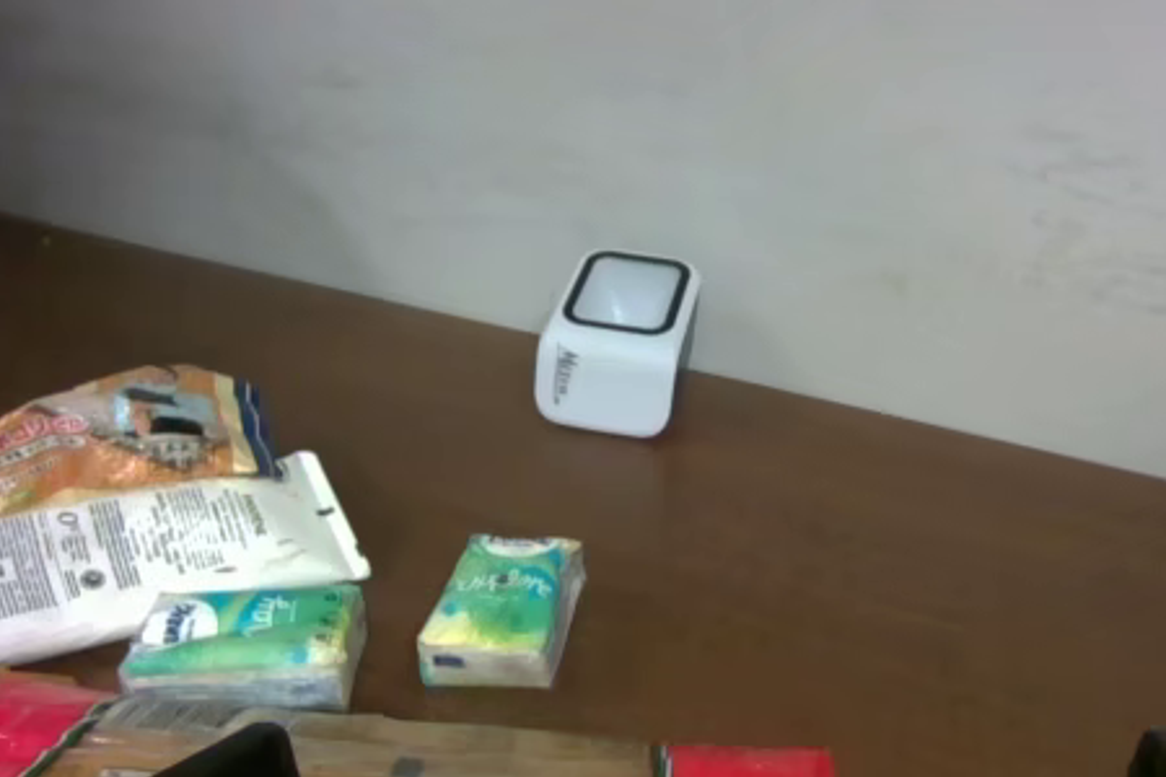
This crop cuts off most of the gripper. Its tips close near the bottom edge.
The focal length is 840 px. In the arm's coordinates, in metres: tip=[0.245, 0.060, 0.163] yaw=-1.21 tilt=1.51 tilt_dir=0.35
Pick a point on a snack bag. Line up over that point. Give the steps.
Snack bag: pixel (159, 426)
Spot straight below the gripper: below the picture
Gap right in the picture ≈ -0.238 m
Gap up in the picture ≈ 0.269 m
Picture right, in the arm's axes = (cos(yaw), sin(yaw)) = (cos(-1.21), sin(-1.21)) = (0.353, -0.936)
Picture up, in the arm's axes = (-sin(yaw), cos(yaw)) = (0.936, 0.353)
Move = gap right · picture right + gap up · picture up = -0.238 · (0.353, -0.936) + 0.269 · (0.936, 0.353) = (0.168, 0.318) m
Goal = tip + move = (0.245, 0.060) + (0.168, 0.318) = (0.413, 0.378) m
Distance to move = √(0.168² + 0.318²) = 0.360 m
Lined up before moving (within 0.02 m)? 0.360 ≥ 0.02, so no
